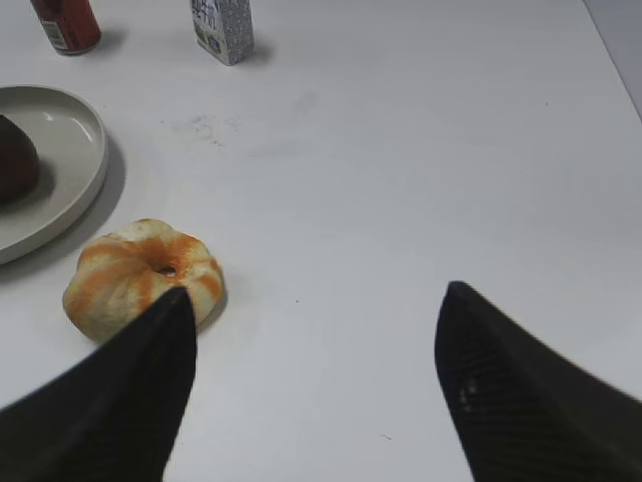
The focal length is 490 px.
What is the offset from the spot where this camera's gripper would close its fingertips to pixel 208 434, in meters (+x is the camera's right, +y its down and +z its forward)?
(-0.071, 0.107, 0.189)

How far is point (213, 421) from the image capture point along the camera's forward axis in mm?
314

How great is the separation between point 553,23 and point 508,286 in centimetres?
37.4

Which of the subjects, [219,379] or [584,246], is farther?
[584,246]

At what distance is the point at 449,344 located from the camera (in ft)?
0.368

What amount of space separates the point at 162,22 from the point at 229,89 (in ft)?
0.518

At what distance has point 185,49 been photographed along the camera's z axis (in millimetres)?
559

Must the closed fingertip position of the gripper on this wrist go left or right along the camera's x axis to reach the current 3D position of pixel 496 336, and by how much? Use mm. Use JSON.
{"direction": "right", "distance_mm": 33}

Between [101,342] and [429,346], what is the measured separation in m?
0.223

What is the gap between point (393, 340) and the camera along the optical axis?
345mm

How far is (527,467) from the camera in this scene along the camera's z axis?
78 millimetres

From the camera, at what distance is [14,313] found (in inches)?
14.27

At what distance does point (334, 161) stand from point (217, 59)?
0.201 metres

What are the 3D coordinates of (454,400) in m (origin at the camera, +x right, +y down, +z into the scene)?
(0.030, 0.040, 0.111)

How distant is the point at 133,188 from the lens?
436 mm

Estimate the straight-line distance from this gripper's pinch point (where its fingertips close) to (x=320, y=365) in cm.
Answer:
22.6

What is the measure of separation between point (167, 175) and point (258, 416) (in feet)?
0.763

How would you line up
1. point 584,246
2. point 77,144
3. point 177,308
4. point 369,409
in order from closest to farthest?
point 177,308
point 369,409
point 584,246
point 77,144

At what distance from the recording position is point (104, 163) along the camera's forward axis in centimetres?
42.5

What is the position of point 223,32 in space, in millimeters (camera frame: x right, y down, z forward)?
(-102, -193, 504)

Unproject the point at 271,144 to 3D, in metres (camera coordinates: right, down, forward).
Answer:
(-0.049, -0.075, 0.466)

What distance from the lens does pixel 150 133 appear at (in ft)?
1.570

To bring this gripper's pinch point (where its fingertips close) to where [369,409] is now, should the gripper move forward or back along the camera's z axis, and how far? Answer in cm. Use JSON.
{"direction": "forward", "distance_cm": 19.6}

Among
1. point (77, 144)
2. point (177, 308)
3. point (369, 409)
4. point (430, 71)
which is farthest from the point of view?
point (430, 71)

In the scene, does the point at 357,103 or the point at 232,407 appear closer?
the point at 232,407

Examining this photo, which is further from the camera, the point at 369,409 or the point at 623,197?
the point at 623,197

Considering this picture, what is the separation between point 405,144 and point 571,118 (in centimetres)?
16.5
